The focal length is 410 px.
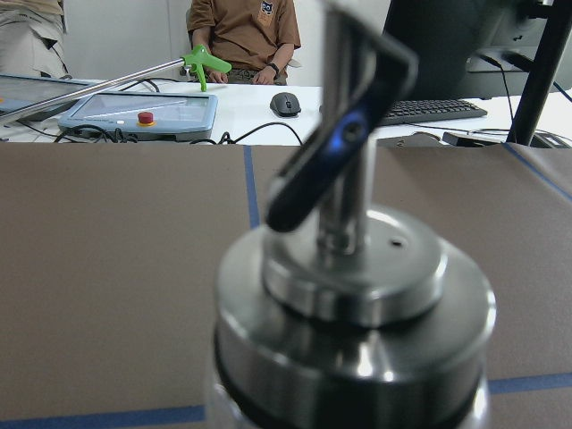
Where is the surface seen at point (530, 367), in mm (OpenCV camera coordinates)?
(172, 110, 292)

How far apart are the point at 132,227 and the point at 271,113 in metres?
0.67

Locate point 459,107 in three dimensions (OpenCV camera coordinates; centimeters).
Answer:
(46.1, -28.1, 110.3)

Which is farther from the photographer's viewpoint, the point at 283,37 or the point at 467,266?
the point at 283,37

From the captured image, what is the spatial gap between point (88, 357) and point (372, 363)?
8.84 inches

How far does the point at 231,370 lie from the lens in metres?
0.14

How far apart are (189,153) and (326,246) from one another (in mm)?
444

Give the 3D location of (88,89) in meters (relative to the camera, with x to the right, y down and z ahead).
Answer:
(-0.429, -0.267, 0.894)

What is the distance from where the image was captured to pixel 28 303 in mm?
307

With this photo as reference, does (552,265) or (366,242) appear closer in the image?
(366,242)

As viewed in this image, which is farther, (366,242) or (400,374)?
(366,242)

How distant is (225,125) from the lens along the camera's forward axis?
3.015 ft

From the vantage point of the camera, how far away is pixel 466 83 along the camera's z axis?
0.74m

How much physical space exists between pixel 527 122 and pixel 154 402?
73.4cm

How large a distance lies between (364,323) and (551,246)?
0.39 m

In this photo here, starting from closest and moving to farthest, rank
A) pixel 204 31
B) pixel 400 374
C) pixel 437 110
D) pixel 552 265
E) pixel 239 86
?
1. pixel 400 374
2. pixel 552 265
3. pixel 437 110
4. pixel 239 86
5. pixel 204 31

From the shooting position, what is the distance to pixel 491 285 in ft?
1.20

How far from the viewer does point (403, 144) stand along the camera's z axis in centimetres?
71.8

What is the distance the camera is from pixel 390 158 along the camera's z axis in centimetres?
58.5

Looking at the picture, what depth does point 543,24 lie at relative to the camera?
0.72 m

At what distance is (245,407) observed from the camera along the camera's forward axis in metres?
0.14

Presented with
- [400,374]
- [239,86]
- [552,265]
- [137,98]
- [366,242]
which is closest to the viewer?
[400,374]

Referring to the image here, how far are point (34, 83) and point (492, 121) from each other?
114.1cm
